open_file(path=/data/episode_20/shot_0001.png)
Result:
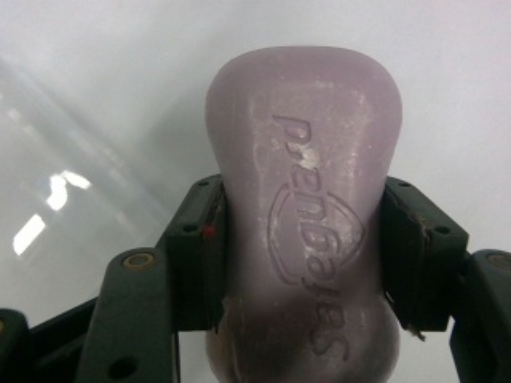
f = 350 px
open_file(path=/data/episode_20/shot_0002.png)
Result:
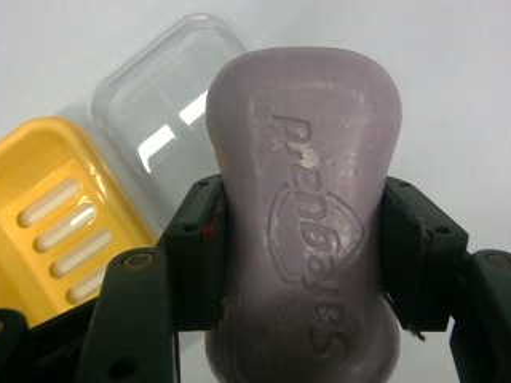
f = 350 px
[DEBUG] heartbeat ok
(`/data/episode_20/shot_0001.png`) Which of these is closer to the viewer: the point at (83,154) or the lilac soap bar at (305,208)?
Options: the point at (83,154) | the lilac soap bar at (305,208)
the lilac soap bar at (305,208)
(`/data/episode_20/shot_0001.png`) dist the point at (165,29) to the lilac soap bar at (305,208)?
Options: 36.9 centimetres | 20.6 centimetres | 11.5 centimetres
11.5 centimetres
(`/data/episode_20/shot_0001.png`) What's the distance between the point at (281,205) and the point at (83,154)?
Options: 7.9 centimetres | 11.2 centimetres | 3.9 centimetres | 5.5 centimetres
11.2 centimetres
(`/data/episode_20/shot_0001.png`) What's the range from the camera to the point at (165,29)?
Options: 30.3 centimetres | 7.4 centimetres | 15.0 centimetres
15.0 centimetres
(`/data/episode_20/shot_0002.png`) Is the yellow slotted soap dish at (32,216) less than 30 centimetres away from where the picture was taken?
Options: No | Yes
Yes
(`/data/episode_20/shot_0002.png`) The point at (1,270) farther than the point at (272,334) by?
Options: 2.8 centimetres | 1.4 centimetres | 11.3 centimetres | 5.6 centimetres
11.3 centimetres
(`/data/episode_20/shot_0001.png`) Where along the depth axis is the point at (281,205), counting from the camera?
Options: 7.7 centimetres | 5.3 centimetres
7.7 centimetres
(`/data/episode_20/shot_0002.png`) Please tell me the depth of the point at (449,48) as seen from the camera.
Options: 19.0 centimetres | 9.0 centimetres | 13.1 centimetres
19.0 centimetres
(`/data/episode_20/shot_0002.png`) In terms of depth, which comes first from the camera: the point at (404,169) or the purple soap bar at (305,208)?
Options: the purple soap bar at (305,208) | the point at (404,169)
the purple soap bar at (305,208)
